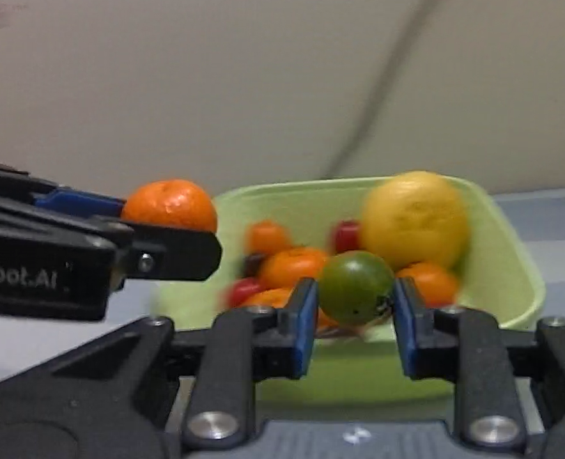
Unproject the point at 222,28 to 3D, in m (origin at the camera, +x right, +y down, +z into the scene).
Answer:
(-0.055, -0.168, 0.378)

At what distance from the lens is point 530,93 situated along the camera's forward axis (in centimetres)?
34.8

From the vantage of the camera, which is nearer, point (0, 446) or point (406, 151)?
point (0, 446)

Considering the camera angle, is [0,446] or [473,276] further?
[473,276]

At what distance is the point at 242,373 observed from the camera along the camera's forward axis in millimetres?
77

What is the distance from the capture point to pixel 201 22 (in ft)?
1.243

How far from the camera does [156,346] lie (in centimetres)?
8.6

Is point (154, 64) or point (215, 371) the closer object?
point (215, 371)

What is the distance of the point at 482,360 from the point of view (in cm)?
7.6

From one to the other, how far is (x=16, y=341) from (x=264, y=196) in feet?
0.659

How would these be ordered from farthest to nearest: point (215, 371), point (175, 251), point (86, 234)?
point (175, 251) → point (86, 234) → point (215, 371)

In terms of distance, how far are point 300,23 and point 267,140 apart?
10.8cm

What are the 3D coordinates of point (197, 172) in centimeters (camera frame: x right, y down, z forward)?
(-8.2, -5.3, 45.2)

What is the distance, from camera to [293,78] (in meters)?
0.388

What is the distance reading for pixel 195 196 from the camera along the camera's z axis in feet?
0.593

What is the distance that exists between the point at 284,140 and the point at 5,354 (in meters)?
0.288

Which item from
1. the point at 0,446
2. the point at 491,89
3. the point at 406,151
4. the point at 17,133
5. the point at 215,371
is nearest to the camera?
the point at 0,446

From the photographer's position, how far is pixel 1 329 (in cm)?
28.9

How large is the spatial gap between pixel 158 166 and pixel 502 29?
1.115 feet

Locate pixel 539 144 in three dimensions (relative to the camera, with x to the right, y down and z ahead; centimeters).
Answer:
(22.4, -7.1, 36.8)

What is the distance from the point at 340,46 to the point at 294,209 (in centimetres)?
14.4

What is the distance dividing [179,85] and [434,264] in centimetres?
27.8

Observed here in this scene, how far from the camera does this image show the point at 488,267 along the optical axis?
0.793ft
